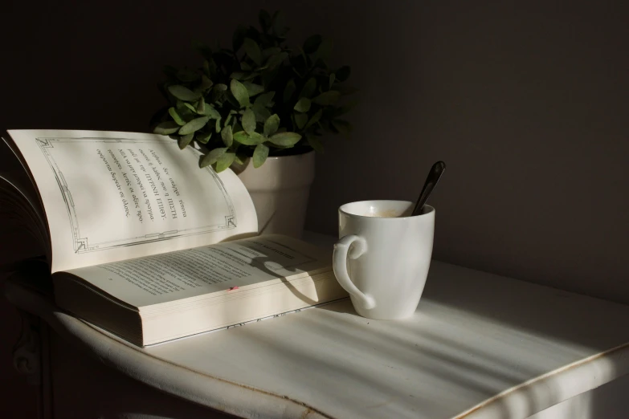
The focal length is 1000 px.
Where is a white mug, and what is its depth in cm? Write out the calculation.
Location: (383, 256)
Opposite edges: (382, 319), (384, 201)
Apparent size = √((384 − 382)² + (319 − 201)²) = 118 px
Physical size ≈ 10.3 cm
Depth = focal length × physical size / apparent size = 1000 × 10.3 / 118 = 87.3 cm
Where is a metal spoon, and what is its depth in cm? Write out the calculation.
Location: (429, 185)
Opposite edges: (414, 214), (442, 161)
Apparent size = √((442 − 414)² + (214 − 161)²) = 60 px
Physical size ≈ 5.5 cm
Depth = focal length × physical size / apparent size = 1000 × 5.5 / 60 = 91.7 cm
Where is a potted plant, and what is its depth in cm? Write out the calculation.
Location: (259, 115)
Opposite edges: (234, 33), (301, 230)
Apparent size = √((301 − 234)² + (230 − 33)²) = 208 px
Physical size ≈ 22.3 cm
Depth = focal length × physical size / apparent size = 1000 × 22.3 / 208 = 107.2 cm
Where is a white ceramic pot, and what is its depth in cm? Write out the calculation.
Location: (280, 192)
Opposite edges: (278, 233), (282, 156)
Apparent size = √((282 − 278)² + (233 − 156)²) = 77 px
Physical size ≈ 8.2 cm
Depth = focal length × physical size / apparent size = 1000 × 8.2 / 77 = 106.5 cm
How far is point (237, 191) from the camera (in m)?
1.04
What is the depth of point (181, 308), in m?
0.83
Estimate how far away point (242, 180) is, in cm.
106.5
